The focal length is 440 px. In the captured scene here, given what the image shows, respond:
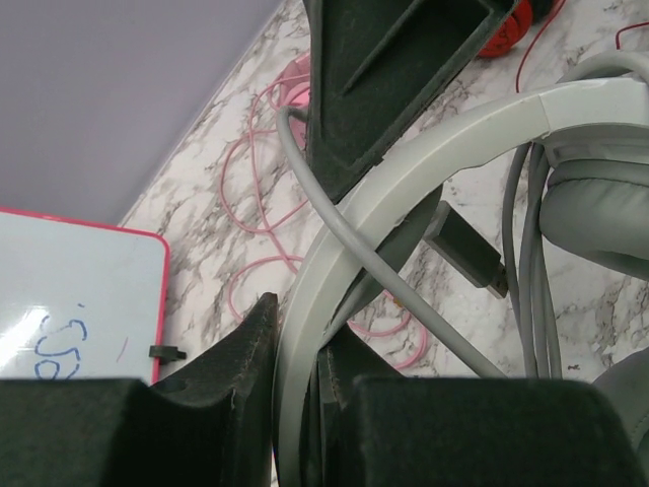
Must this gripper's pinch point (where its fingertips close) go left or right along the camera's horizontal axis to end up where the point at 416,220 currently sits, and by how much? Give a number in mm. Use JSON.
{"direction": "right", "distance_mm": 29}

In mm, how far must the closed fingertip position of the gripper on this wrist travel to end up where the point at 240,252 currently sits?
428

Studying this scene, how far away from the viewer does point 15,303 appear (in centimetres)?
46.0

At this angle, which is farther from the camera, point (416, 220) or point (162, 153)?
point (162, 153)

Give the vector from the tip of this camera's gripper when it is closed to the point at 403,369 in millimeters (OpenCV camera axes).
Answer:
(85, 103, 279)

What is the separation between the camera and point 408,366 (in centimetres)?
42.8

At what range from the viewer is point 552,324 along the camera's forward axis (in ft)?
0.551

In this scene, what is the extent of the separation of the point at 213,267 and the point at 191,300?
51 millimetres

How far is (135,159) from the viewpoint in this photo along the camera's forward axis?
26.60 inches

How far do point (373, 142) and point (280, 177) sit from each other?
460 millimetres

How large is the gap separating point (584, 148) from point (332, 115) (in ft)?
0.254

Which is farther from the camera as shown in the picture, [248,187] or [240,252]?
[248,187]

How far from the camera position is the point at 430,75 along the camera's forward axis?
0.147m

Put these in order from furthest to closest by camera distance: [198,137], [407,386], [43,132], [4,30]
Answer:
[198,137], [43,132], [4,30], [407,386]

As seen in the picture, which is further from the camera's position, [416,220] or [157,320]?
[157,320]

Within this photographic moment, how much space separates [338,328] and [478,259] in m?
0.100

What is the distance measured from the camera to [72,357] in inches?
18.21

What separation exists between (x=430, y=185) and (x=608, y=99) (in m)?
0.045

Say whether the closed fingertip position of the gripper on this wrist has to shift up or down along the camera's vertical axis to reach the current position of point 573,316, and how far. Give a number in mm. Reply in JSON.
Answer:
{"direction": "down", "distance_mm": 45}

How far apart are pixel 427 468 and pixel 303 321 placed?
0.064m

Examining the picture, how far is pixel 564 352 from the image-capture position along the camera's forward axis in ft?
1.268

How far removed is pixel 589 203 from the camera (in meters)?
0.119

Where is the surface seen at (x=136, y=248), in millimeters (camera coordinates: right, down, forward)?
(-238, 6, 550)

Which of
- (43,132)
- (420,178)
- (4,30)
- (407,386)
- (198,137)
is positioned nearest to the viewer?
(407,386)

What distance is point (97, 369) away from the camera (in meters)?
0.469

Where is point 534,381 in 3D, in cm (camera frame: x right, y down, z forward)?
(1.7, 1.1, 3.5)

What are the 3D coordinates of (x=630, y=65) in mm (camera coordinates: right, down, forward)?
(70, -41, 100)
